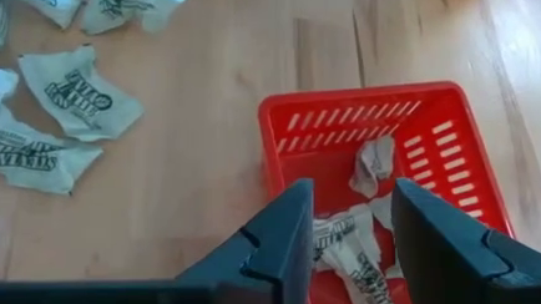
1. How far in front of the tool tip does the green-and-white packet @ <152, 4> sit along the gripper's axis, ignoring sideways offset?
11.4 cm
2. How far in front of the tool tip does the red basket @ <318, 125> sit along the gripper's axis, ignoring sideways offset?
9.4 cm
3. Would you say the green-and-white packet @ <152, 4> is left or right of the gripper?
left
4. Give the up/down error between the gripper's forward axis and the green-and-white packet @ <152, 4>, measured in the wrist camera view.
up by 4.5 cm
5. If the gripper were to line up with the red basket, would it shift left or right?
left
